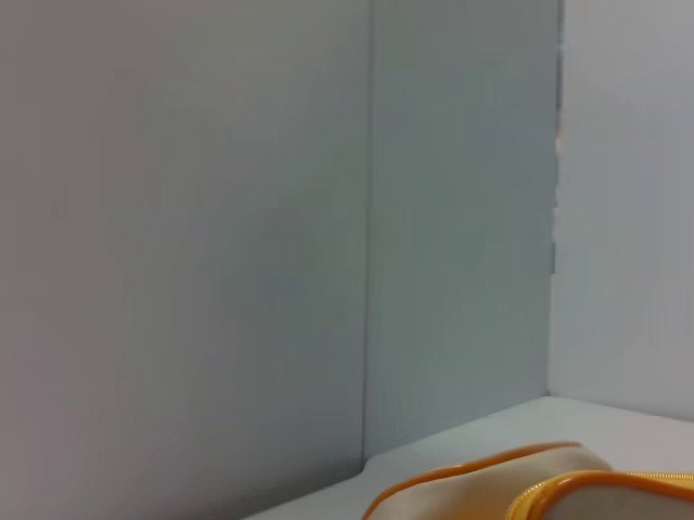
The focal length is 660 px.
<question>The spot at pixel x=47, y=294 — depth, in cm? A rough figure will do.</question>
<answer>About 39cm.</answer>
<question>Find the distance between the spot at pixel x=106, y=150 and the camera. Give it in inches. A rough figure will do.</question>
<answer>About 17in.</answer>
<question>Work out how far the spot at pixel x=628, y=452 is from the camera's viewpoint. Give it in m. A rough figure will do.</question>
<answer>About 0.68m.</answer>
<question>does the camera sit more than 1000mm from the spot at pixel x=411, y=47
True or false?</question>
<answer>False.</answer>
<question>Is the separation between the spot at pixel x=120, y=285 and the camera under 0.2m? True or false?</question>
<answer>False.</answer>
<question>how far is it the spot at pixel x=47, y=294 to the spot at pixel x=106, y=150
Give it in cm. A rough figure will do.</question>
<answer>About 10cm.</answer>
